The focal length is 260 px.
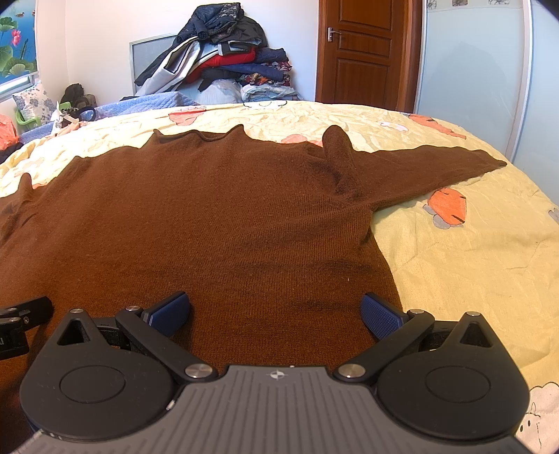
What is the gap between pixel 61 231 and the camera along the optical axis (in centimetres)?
19.1

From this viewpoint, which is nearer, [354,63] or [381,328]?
[381,328]

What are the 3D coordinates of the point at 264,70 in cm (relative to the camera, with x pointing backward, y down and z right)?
(-170.8, -125.0, -8.9)

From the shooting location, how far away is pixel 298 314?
136 mm

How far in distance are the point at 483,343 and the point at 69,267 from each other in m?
0.254

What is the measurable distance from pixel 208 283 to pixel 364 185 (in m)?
0.168

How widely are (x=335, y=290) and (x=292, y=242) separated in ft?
0.163

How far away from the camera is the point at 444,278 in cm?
15.6

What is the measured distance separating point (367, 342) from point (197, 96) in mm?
1962

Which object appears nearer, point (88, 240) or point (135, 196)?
point (88, 240)

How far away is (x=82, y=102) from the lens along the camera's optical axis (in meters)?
1.866

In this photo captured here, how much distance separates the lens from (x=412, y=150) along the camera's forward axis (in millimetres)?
340

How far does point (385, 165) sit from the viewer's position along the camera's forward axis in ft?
0.915

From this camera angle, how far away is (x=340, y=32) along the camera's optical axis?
176.5 centimetres

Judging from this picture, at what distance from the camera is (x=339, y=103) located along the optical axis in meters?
2.201

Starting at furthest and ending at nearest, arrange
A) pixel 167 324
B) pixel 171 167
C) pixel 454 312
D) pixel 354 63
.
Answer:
pixel 354 63 → pixel 171 167 → pixel 454 312 → pixel 167 324

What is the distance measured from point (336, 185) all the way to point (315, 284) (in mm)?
123

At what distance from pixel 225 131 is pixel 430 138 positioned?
385 millimetres

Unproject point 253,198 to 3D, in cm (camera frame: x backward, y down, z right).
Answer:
(-22.7, -3.1, -2.0)

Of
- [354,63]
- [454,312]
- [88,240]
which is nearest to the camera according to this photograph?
[454,312]

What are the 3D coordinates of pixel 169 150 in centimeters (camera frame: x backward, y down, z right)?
(-32.1, -11.3, -14.5)

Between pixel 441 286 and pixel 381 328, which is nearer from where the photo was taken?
pixel 381 328

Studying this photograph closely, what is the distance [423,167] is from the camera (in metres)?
0.294
